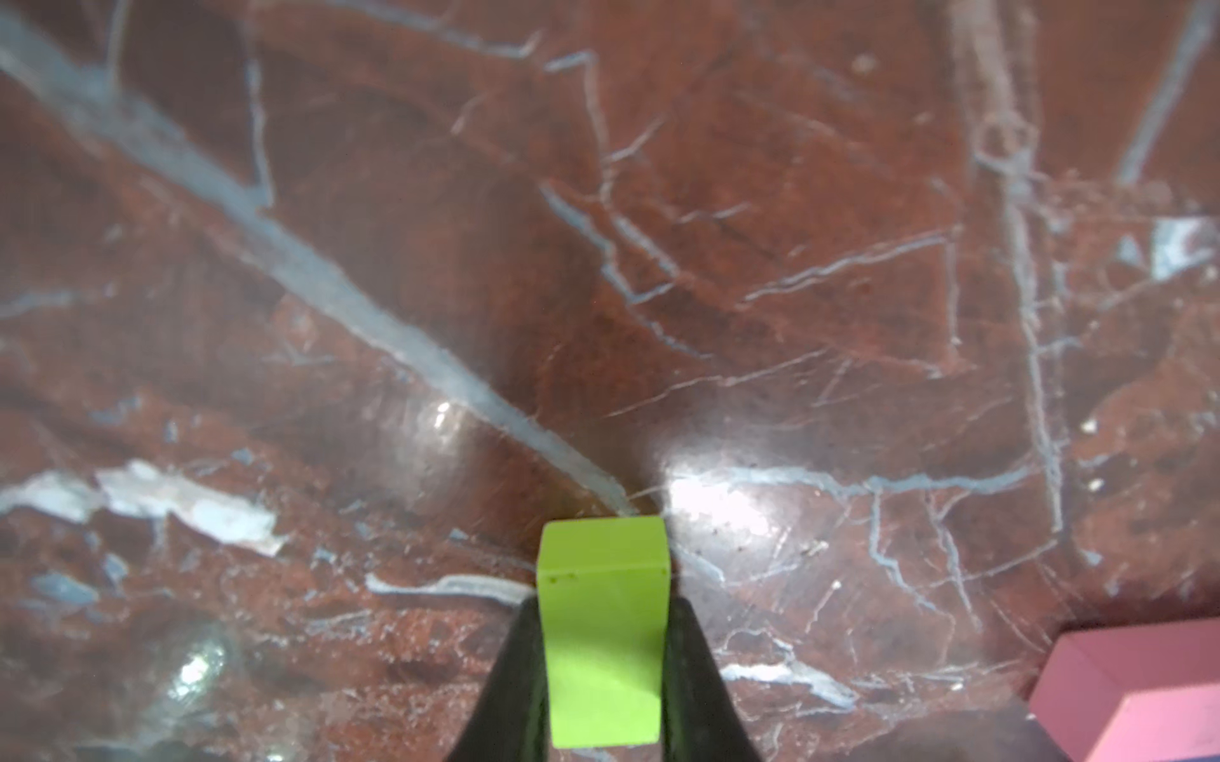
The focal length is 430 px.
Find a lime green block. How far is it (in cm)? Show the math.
Position in the image: (603, 559)
Opposite edges: (543, 635), (665, 630)
Apparent size = √((665 - 543)² + (635 - 630)²) = 122 px
Actual size ≈ 2.3 cm
Depth = focal length · actual size / apparent size = 430 · 2.3 / 122 = 8.1 cm
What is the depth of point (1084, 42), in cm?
6.1
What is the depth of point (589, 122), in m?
0.062
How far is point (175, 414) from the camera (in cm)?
7.6
